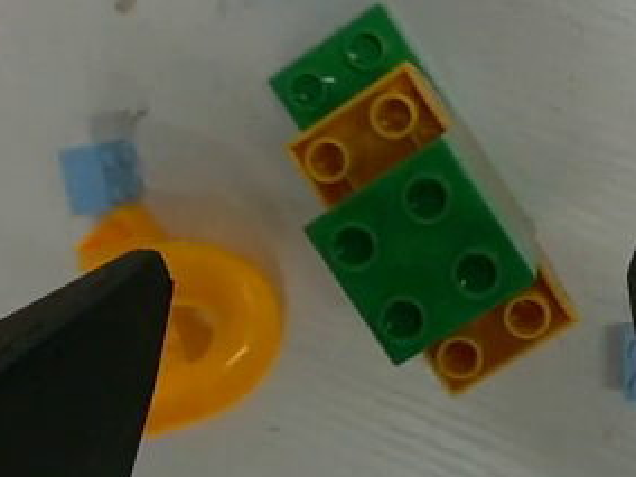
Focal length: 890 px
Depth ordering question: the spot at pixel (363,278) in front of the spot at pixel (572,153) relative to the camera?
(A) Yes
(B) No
(A) Yes
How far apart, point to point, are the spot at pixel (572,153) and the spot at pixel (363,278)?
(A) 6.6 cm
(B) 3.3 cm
(A) 6.6 cm
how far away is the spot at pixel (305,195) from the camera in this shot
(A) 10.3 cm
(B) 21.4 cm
(B) 21.4 cm
